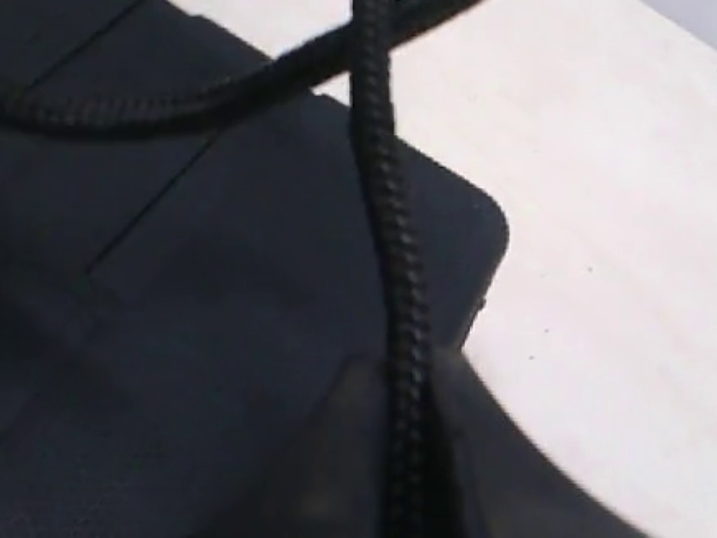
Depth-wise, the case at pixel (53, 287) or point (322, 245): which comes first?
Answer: The case at pixel (53, 287).
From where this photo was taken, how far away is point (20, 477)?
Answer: 147 mm.
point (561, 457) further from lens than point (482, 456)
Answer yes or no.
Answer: Yes.
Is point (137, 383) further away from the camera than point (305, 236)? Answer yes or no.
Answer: No.
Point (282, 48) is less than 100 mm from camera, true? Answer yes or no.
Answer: No.
